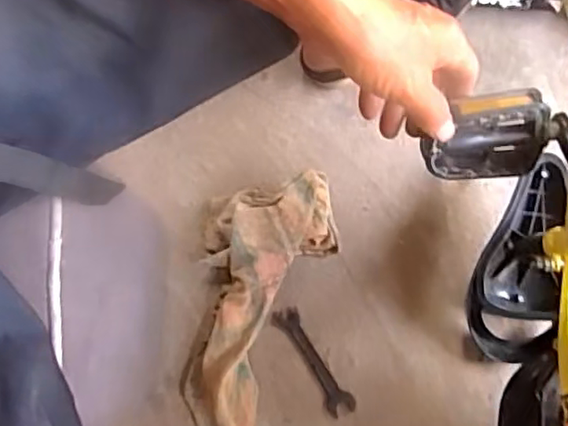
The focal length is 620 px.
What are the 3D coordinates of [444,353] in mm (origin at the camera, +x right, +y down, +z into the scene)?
(194, 169, 745)

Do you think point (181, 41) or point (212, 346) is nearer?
point (181, 41)

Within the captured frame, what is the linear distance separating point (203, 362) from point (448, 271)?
31.3 centimetres

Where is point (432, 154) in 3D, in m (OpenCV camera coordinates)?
(0.102, -0.040, 0.416)

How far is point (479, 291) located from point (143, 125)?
42.9 centimetres

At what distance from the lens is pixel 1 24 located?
0.371 m

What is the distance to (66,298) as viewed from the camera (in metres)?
0.476

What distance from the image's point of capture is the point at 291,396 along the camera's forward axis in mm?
754

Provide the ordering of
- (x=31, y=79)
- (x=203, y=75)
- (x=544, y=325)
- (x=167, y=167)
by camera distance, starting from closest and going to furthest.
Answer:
1. (x=31, y=79)
2. (x=203, y=75)
3. (x=544, y=325)
4. (x=167, y=167)

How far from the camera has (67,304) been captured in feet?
1.562

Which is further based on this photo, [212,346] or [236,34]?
[212,346]

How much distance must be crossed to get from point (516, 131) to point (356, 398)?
436 mm

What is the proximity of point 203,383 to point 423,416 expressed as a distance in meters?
0.263

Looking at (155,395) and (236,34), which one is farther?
(155,395)

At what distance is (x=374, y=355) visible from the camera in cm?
75.0

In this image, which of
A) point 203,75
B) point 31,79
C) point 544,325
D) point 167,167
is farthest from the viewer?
point 167,167

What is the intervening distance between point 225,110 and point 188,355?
31.1cm

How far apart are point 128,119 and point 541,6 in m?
0.586

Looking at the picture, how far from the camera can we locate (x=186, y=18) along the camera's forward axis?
1.332 ft

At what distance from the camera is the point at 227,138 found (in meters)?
0.807

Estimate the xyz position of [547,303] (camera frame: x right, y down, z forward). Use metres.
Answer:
(0.300, 0.103, 0.693)

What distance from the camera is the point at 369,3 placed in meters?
0.326

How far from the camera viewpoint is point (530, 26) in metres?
0.788
